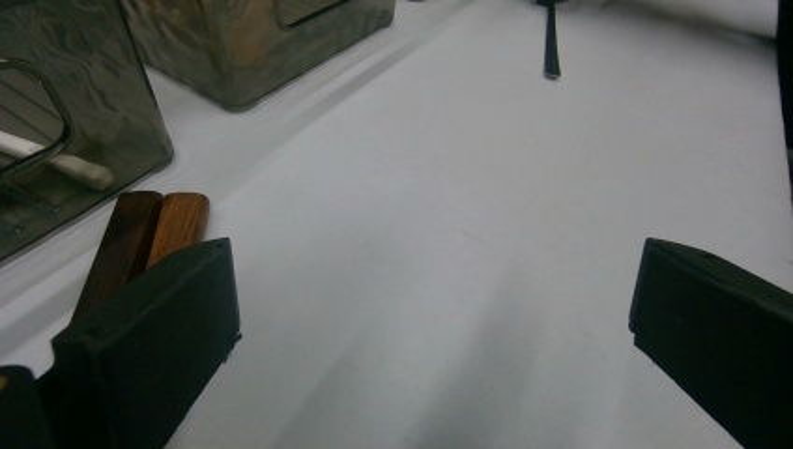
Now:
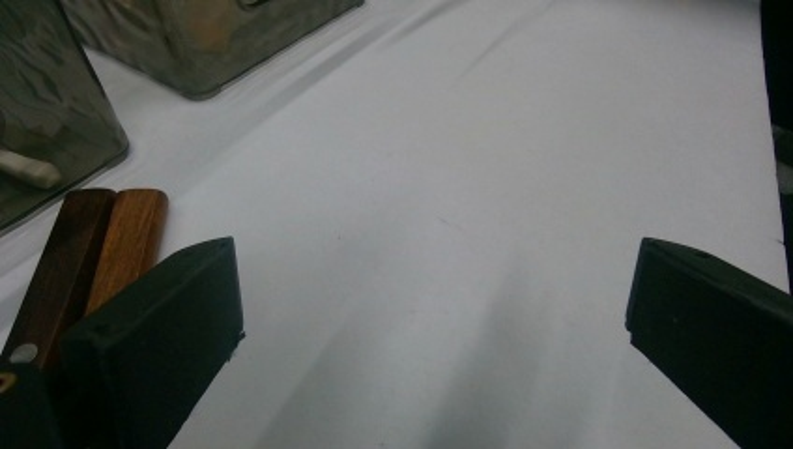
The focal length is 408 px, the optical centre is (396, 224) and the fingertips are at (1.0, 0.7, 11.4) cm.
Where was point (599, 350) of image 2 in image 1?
[609, 357]
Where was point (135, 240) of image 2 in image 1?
[181, 240]
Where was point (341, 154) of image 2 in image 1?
[369, 165]
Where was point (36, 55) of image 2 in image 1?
[98, 69]
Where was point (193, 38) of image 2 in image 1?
[235, 54]
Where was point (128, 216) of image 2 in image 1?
[174, 217]
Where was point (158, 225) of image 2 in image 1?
[201, 227]
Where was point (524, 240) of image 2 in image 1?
[542, 252]
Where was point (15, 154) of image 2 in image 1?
[77, 158]
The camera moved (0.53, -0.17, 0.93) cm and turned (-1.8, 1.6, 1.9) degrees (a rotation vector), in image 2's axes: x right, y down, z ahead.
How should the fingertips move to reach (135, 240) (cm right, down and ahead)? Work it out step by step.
Match in image 1: (181, 240)
Lens distortion: small
With the camera's turn undone = (181, 240) rotated by (1.8, -1.6, -1.9) degrees = (167, 235)
Disparity in x = 167 - 135 = 32 px
Pixels from centre = 167 - 396 = -229 px
Depth = (focal length * move right - pixels from centre * move ahead) / disparity = (408 * 0.53 - (-229) * 0.93) / 32 = (216.24 - (-212.97)) / 32 = 429.21 / 32 = 13.4 cm
Right of the camera = (x - centre x) * depth / focal length = (135 - 396) * 13.4 / 408 = -8.6 cm
Down from the camera = (y - centre y) * depth / focal length = (240 - 224) * 13.4 / 408 = 0.5 cm
Offset = (right, down, depth) - fingertips = (-8.6, 0.5, 13.4) - (1.0, 0.7, 11.4) = (-9.6, -0.2, 2.0) cm
Would closing now pinch that exact spot? no
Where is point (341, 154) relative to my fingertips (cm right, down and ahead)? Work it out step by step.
Match in image 1: (369, 165)
Lens distortion: small
With the camera's turn undone = (369, 165) rotated by (1.8, -1.6, -1.9) degrees = (355, 153)
Disparity in x = 355 - 341 = 14 px
Pixels from centre = 355 - 396 = -41 px
Depth = (focal length * move right - pixels from centre * move ahead) / disparity = (408 * 0.53 - (-41) * 0.93) / 14 = (216.24 - (-38.13)) / 14 = 254.37 / 14 = 18.2 cm
Right of the camera = (x - centre x) * depth / focal length = (341 - 396) * 18.2 / 408 = -2.5 cm
Down from the camera = (y - centre y) * depth / focal length = (154 - 224) * 18.2 / 408 = -3.1 cm
Offset = (right, down, depth) - fingertips = (-2.5, -3.1, 18.2) - (1.0, 0.7, 11.4) = (-3.5, -3.8, 6.8) cm
Would closing now pinch that exact spot? no
